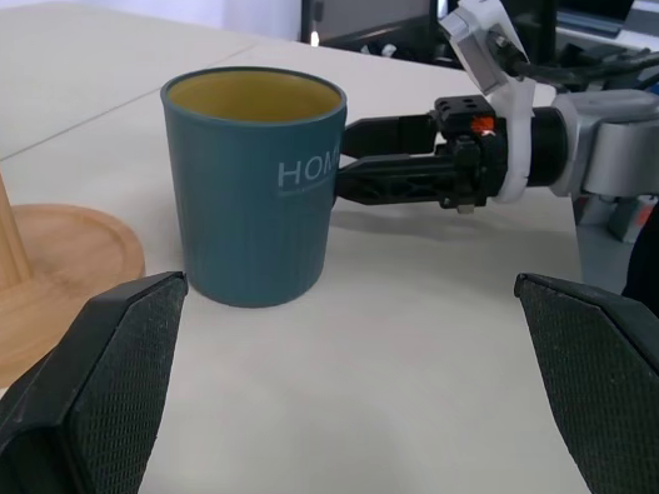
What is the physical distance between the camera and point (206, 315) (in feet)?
0.750

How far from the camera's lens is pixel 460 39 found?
0.799 ft

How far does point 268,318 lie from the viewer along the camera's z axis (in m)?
0.230

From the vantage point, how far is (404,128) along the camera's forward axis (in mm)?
311

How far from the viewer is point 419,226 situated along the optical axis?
0.310 metres

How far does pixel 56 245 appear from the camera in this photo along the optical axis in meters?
0.242

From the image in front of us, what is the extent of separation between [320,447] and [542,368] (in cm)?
10.4

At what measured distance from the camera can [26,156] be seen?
33.4 centimetres

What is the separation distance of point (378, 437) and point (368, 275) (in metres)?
0.099

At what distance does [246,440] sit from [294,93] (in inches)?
6.23

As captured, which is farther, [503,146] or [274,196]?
[503,146]

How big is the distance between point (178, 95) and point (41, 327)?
0.376 feet

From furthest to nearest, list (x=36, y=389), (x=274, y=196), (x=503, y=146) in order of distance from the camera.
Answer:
(x=503, y=146)
(x=274, y=196)
(x=36, y=389)

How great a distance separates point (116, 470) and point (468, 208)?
0.246 m

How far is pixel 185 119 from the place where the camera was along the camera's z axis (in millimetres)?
188

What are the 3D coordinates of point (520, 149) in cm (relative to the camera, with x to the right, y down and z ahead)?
(9.8, -5.0, 25.9)

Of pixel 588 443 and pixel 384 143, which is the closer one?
pixel 588 443

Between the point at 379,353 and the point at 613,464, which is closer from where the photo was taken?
the point at 613,464

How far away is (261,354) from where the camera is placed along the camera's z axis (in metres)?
0.212

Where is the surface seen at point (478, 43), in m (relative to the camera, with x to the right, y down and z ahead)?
(0.072, -0.099, 0.242)

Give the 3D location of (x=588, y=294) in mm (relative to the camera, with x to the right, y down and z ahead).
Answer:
(43, 8, 83)

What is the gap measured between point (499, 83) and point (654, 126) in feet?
0.265

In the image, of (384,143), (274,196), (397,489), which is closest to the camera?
(397,489)
